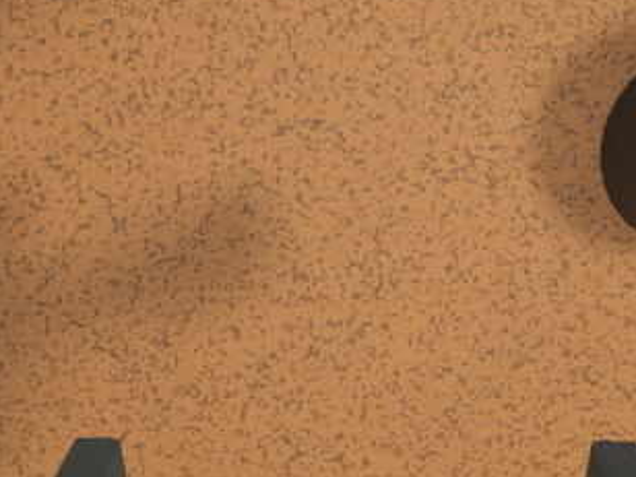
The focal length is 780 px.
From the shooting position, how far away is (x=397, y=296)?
276mm

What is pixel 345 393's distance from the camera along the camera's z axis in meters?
0.285

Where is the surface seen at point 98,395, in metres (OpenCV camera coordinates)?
(-0.077, 0.055, 0.282)

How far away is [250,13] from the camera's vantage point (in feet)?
0.823

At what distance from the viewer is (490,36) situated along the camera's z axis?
255 mm

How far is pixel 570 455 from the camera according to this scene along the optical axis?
0.966 ft

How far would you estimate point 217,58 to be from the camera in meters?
0.254

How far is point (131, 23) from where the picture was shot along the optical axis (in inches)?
9.88

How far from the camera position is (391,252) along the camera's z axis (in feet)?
0.893

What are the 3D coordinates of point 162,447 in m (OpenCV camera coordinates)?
(-0.055, 0.075, 0.288)

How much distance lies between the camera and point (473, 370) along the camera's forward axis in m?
0.284
